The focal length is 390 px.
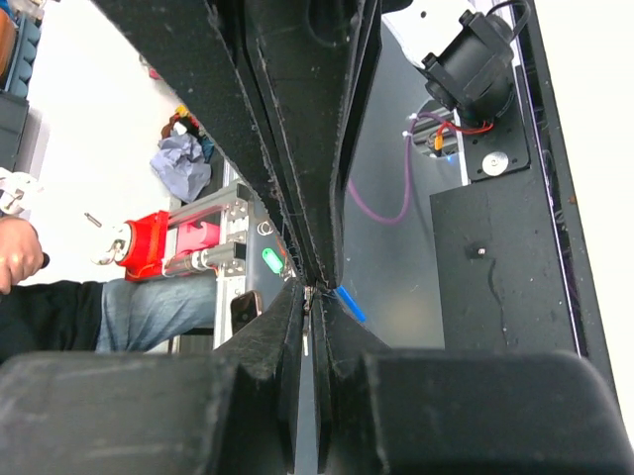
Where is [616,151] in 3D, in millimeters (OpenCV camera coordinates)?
(306, -86, 391)

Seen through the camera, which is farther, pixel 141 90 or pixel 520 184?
pixel 141 90

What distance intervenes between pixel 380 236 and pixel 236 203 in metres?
0.344

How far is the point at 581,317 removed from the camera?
15.02 inches

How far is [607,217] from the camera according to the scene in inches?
15.13

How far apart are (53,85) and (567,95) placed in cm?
242.6

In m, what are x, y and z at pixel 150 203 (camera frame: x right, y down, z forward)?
(-0.990, -0.197, 2.335)

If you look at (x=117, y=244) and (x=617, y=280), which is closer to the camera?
(x=617, y=280)

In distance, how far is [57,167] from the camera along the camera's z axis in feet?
6.512

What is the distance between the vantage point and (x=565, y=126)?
0.428 meters

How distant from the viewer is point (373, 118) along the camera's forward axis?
607 mm

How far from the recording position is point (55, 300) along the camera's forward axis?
40.07 inches

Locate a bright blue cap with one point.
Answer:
[349, 302]

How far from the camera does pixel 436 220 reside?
501 millimetres

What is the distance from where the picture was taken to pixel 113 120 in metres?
2.262

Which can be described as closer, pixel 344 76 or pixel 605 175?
pixel 344 76

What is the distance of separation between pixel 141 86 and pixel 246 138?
2762 millimetres

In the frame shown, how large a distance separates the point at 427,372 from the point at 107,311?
1.129 meters

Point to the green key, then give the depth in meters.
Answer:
(269,259), 0.680 meters
